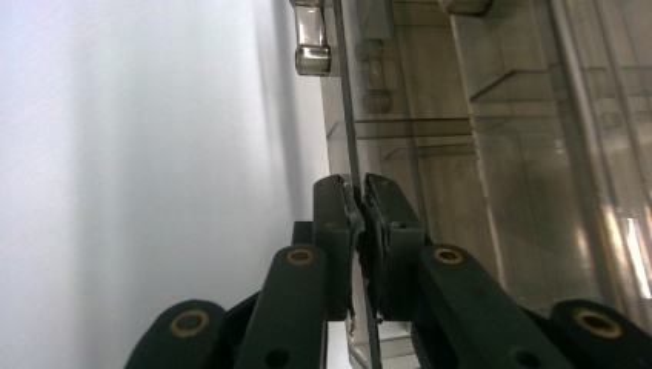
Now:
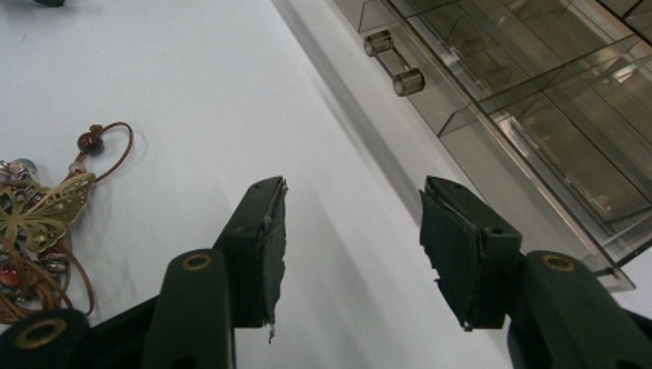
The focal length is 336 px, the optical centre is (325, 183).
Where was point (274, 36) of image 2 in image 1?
out of view
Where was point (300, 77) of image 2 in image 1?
[152, 20]
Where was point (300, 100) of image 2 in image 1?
[137, 50]
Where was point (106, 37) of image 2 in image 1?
out of view
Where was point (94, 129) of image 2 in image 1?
out of view
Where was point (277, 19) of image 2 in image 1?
out of view
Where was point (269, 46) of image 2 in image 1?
out of view
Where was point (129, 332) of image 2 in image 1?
on the gripper
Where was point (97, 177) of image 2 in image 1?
out of view
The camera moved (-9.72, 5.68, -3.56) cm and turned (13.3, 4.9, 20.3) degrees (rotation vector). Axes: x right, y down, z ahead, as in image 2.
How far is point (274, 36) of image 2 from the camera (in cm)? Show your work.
In image 1: out of view, so can't triangulate
Depth ≈ 20.9 cm
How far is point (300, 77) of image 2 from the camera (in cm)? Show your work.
In image 1: (152, 20)
Lens distortion: small
Corrected for the turn = (152, 20) rotated by (-13.3, -4.9, -20.3) degrees = (93, 173)
Parallax in x = 93 − 300 = -207 px
Pixels from centre = 93 − 325 = -232 px
Depth = (focal length × move right − pixels from centre × move ahead) ÷ parallax = (336 × (-9.72) − (-232) × (-3.56)) ÷ (-207) = (-3265.92 − 825.92) ÷ (-207) = -4091.84 ÷ (-207) = 19.8 cm
